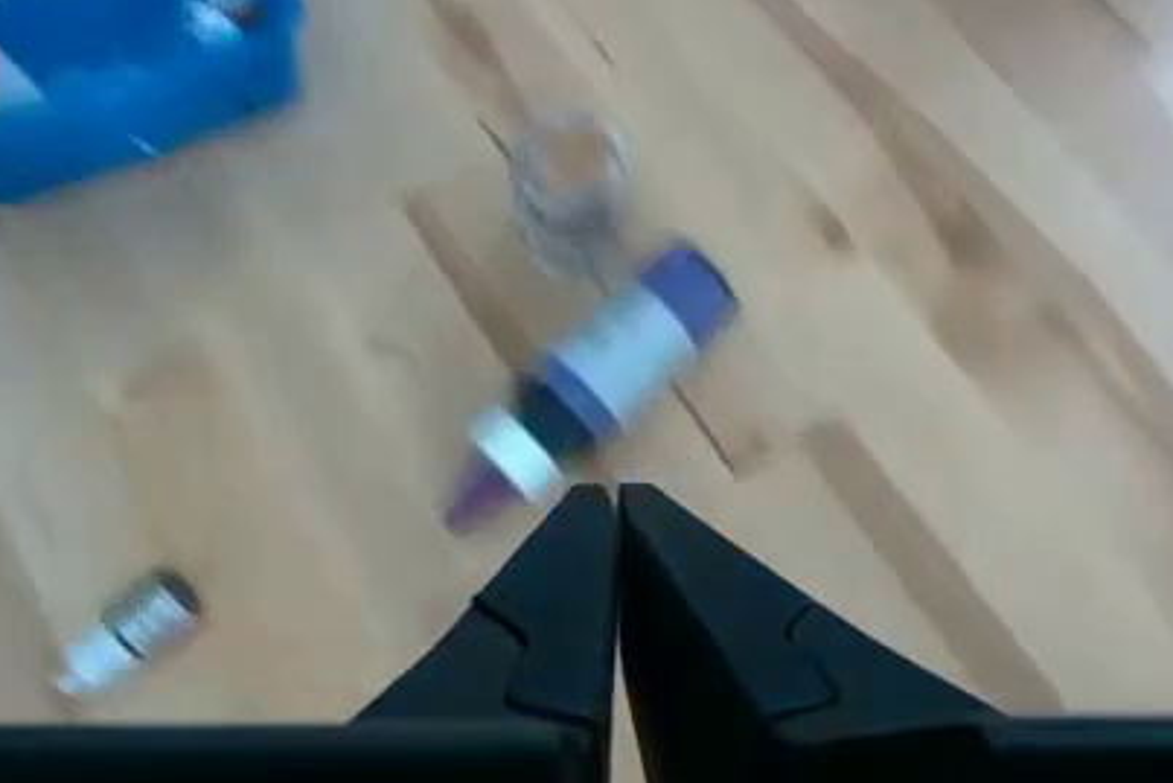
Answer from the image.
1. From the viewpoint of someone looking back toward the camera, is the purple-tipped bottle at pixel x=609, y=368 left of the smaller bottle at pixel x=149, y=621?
Yes.
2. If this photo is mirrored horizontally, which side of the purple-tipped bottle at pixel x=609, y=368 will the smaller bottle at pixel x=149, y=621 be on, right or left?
Right.
